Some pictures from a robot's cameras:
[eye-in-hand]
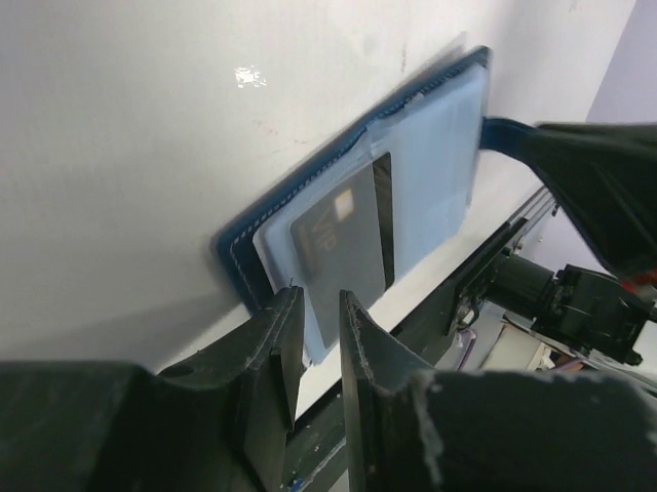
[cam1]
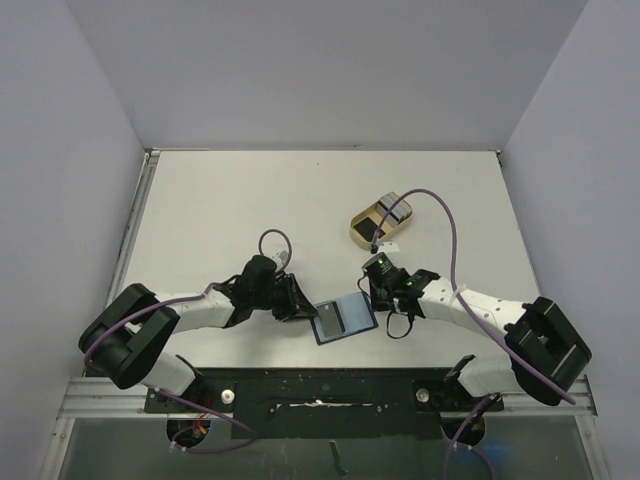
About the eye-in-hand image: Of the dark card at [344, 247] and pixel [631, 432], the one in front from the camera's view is pixel [631, 432].
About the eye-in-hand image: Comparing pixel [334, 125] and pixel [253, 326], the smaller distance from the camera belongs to pixel [253, 326].
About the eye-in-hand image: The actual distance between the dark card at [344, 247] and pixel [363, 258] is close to 1.9cm.
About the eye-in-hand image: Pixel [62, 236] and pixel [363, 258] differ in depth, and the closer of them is pixel [62, 236].
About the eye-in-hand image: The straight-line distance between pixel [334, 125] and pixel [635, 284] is 16.4cm.
